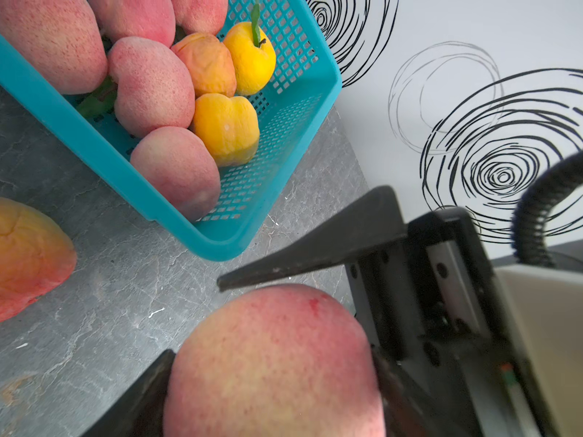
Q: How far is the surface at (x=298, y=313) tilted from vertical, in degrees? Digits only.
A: 34
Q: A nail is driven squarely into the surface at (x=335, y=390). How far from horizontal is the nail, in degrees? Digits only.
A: 65
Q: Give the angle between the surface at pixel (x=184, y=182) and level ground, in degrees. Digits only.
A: 33
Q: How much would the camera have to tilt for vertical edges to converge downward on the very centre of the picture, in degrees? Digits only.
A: 49
